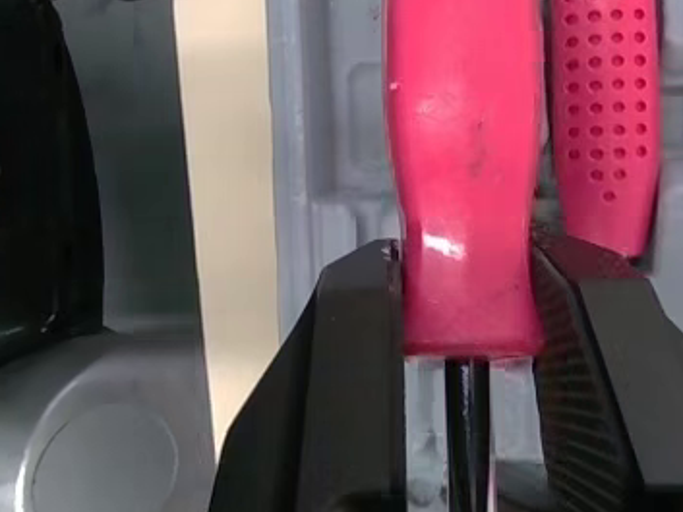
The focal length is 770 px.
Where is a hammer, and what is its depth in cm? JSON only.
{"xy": [463, 12], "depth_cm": 9.2}
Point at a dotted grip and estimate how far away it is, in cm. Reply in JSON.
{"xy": [598, 12], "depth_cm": 15.5}
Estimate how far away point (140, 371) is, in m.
0.304
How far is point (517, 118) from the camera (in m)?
0.090
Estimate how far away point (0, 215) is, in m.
0.249
